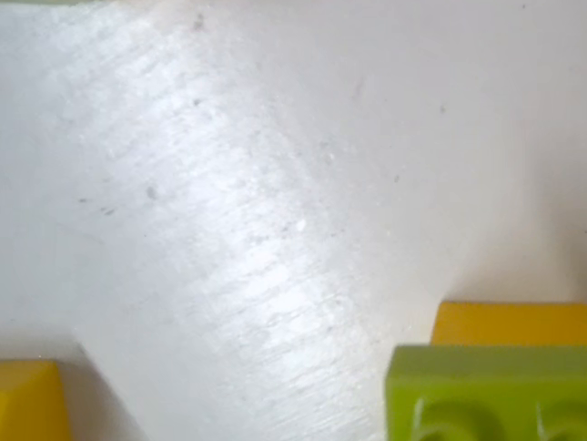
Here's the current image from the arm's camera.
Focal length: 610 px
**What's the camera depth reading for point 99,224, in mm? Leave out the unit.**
142

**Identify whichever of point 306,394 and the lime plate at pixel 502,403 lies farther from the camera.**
point 306,394

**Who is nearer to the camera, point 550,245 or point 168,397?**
point 550,245

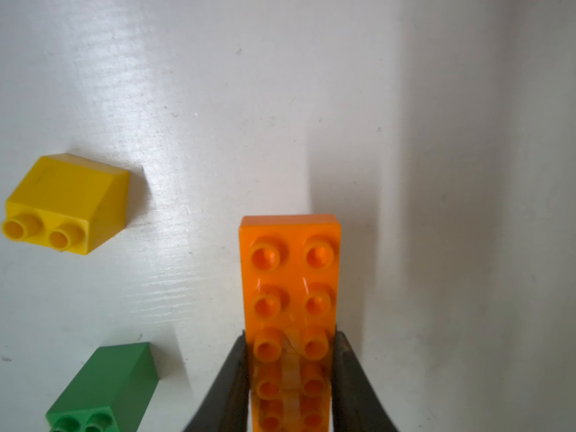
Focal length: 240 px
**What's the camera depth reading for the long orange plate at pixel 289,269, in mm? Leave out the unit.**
81

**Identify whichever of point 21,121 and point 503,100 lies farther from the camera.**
point 503,100

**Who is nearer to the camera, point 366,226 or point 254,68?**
point 254,68

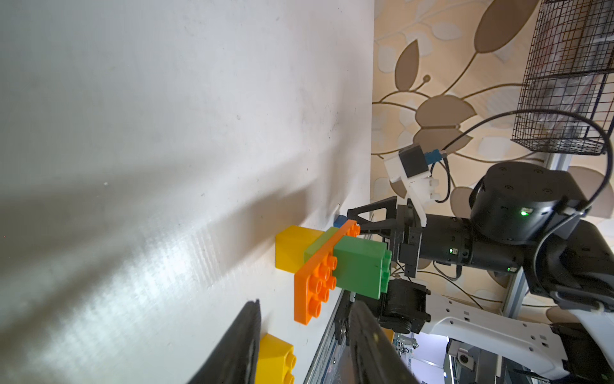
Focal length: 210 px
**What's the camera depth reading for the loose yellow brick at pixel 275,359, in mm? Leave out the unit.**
174

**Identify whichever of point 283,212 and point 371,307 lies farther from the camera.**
point 371,307

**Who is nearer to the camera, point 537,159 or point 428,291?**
point 428,291

